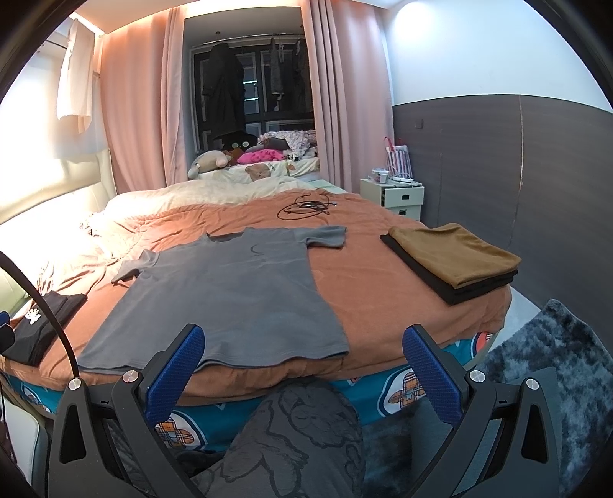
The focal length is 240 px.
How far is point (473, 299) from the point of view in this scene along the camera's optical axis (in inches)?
11.61

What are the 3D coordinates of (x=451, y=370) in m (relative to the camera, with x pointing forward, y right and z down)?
(0.065, 0.054, 0.040)

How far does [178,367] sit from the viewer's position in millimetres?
72

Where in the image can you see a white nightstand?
(399, 195)

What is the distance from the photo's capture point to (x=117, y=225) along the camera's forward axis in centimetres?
94.0

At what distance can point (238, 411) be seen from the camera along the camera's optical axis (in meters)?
0.287

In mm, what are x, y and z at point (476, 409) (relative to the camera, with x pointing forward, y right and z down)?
(44, 51, 44)

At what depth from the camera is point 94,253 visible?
0.673m

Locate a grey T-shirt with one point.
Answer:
[230,299]

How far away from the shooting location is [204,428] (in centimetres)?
27.9

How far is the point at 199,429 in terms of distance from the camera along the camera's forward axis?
277 mm

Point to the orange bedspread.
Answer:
(368, 284)

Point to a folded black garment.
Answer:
(42, 326)

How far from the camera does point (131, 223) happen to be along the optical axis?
1.010m
